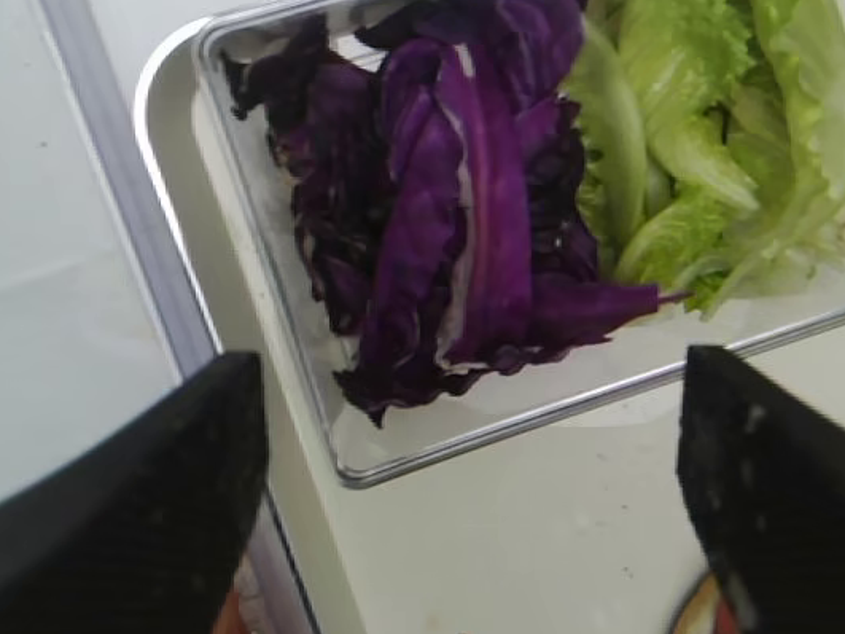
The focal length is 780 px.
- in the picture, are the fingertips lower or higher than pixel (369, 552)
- In the picture, the fingertips appear higher than pixel (369, 552).
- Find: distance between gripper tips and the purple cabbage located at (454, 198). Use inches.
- Right now, the purple cabbage located at (454, 198) is 4.5in from the gripper tips.
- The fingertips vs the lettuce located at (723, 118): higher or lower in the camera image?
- In the camera image, the fingertips appear lower than the lettuce located at (723, 118).
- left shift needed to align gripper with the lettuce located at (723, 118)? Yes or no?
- no
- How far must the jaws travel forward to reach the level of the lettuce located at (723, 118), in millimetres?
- The approach-axis offset between the TCP and the lettuce located at (723, 118) is 133mm.
